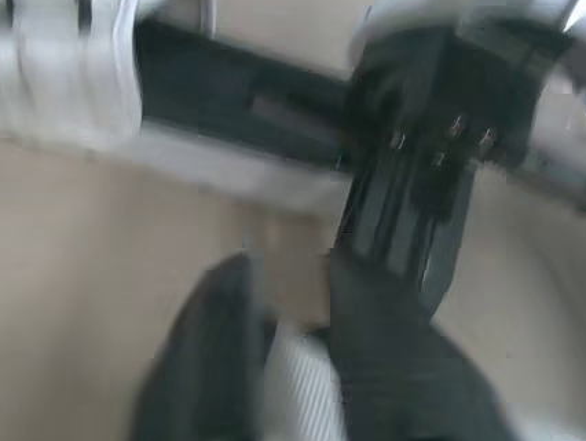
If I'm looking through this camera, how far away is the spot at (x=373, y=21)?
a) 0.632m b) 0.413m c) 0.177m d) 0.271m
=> c)
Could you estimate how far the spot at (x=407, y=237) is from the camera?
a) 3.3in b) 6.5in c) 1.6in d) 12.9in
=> b)
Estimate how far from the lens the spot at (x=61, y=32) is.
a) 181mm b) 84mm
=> a)
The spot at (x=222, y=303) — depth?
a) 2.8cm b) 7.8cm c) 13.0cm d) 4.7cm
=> b)
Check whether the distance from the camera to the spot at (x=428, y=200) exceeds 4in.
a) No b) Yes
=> b)
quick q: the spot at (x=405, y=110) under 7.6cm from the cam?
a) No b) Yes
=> a)
